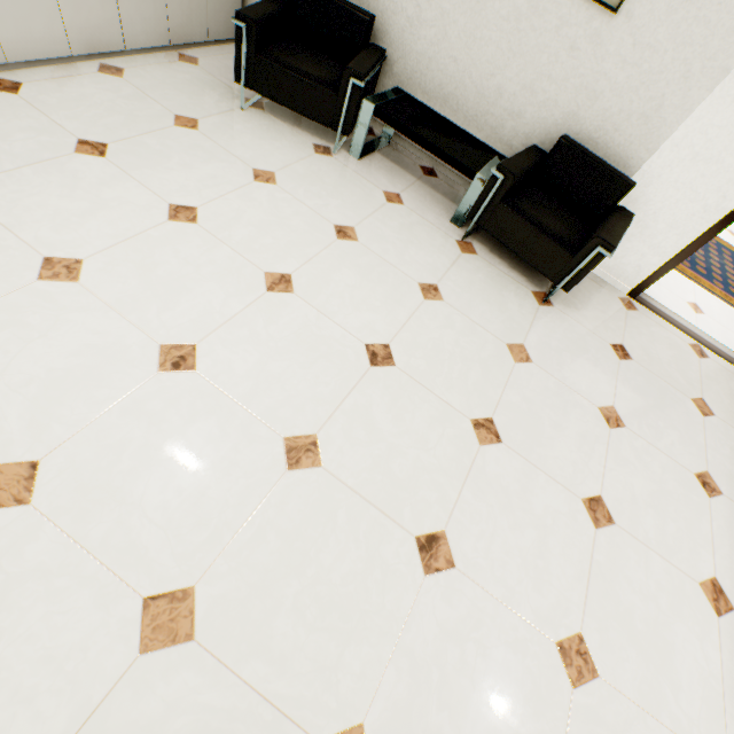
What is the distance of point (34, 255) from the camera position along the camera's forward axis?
5.95ft

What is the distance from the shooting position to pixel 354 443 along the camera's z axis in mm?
1812

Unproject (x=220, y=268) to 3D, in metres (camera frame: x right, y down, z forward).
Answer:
(-0.85, -0.57, 2.13)

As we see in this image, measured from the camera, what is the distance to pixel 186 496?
146 centimetres

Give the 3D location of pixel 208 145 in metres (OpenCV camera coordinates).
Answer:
(-1.18, -1.64, 2.71)

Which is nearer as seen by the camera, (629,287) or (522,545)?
(522,545)

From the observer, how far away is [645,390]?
2779mm

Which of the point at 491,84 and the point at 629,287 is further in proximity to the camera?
the point at 629,287

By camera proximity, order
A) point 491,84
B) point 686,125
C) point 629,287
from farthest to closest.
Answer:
1. point 629,287
2. point 491,84
3. point 686,125

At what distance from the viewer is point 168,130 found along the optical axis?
2.66m

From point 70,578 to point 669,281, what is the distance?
530cm

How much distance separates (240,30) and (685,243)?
3868 millimetres

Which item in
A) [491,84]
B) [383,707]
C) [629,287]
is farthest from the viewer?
[629,287]

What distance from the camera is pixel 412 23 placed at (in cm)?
304

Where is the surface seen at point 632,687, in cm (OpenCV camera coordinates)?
(116, 140, 160)

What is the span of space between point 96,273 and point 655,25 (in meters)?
3.75

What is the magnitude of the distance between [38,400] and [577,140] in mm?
3911

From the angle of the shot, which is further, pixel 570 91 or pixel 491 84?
pixel 491 84

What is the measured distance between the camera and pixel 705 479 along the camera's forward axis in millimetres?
2461

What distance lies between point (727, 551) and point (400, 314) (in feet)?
7.92

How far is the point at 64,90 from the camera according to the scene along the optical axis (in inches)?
100

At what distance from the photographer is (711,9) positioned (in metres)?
2.26

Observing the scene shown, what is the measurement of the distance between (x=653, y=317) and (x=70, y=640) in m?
4.46
